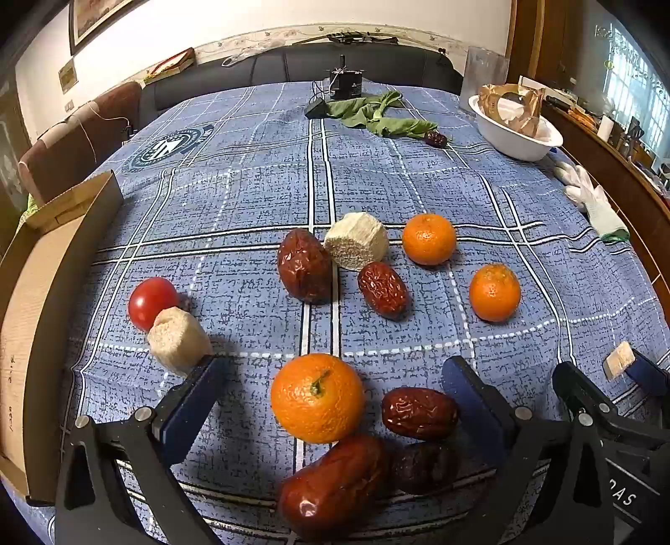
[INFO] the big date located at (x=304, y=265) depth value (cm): 12
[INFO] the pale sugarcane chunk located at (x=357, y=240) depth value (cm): 13
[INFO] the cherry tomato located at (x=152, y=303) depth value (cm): 11
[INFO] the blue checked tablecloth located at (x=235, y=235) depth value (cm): 17
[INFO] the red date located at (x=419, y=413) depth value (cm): 8
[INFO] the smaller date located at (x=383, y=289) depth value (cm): 12
